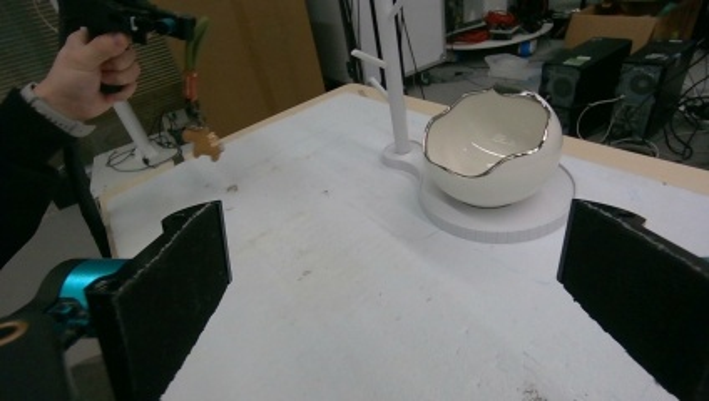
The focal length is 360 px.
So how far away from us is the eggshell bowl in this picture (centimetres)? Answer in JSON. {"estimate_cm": 39.9}
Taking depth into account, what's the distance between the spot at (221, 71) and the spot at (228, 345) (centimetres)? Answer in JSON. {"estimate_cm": 180.4}
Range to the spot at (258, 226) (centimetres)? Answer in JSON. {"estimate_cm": 45.7}
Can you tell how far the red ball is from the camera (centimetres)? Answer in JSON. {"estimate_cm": null}
